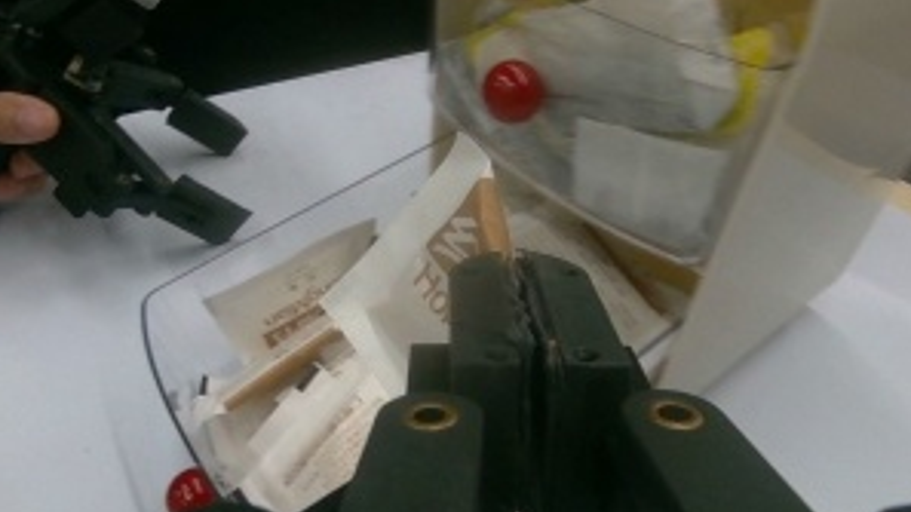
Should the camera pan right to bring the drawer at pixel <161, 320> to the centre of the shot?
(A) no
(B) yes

A

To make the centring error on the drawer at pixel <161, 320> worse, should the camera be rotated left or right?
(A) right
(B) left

A

